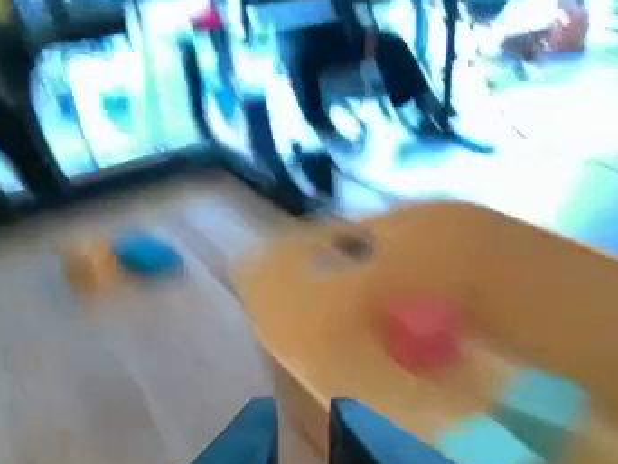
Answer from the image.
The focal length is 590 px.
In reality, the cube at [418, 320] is 4.1 cm wide.
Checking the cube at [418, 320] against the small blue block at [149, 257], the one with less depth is the cube.
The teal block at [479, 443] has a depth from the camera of 23.4 cm.
